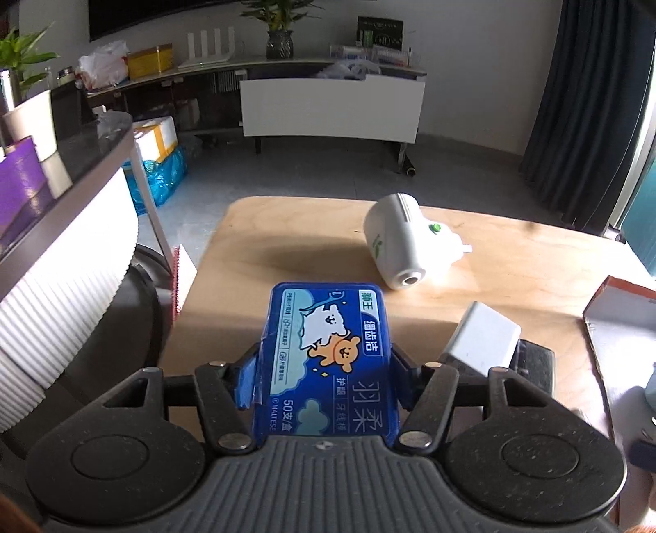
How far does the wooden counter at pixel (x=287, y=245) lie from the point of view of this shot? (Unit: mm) 250
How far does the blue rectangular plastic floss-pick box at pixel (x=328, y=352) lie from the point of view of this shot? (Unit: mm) 132
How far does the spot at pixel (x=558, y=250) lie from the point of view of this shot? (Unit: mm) 270
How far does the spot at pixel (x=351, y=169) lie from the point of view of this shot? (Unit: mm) 1103
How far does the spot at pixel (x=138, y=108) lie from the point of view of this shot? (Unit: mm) 873
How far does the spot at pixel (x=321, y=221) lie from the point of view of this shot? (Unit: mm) 273
